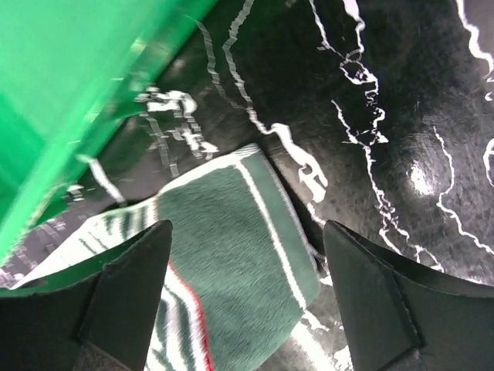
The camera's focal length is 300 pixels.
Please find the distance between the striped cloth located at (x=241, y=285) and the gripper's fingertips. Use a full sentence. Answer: From the fingertips, the distance to the striped cloth located at (x=241, y=285) comes to 6.0 centimetres.
